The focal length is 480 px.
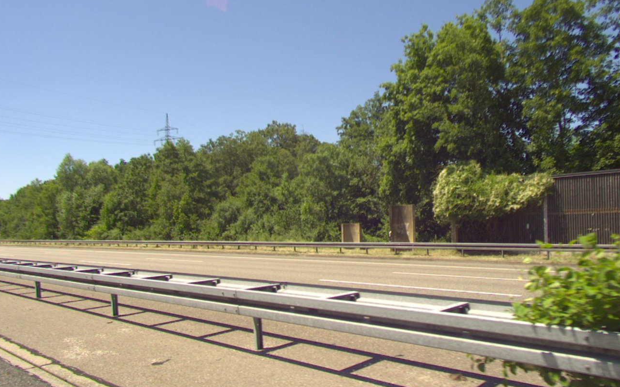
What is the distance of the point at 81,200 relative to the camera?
62.8 m

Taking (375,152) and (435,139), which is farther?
(375,152)

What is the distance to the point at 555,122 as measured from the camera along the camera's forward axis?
25.7 m

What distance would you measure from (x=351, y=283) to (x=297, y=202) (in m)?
29.2

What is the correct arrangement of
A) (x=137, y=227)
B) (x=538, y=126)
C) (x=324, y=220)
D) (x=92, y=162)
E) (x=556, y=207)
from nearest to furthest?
(x=556, y=207)
(x=538, y=126)
(x=324, y=220)
(x=137, y=227)
(x=92, y=162)

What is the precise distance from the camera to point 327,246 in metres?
28.8

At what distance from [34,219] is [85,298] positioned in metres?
80.3

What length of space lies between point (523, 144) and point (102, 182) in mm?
55602

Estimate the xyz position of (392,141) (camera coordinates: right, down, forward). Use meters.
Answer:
(5.29, -3.24, 30.84)

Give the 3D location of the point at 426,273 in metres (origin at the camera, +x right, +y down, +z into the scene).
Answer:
(4.04, 2.70, 16.42)

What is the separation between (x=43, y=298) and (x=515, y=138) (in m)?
24.4

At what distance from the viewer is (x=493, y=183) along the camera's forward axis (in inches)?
940

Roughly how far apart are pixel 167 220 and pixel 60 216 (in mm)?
23610

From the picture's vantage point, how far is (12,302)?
1092 cm

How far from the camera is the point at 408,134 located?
29.9 metres

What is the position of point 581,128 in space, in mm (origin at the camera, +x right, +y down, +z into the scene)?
(14293, -3299, 24895)

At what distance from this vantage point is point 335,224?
3386cm

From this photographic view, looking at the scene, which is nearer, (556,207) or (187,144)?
(556,207)

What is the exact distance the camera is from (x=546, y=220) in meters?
22.1

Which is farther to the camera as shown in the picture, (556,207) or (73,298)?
(556,207)

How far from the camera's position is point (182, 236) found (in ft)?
151

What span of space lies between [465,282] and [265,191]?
3679 centimetres

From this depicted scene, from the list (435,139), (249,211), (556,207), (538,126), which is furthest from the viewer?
(249,211)
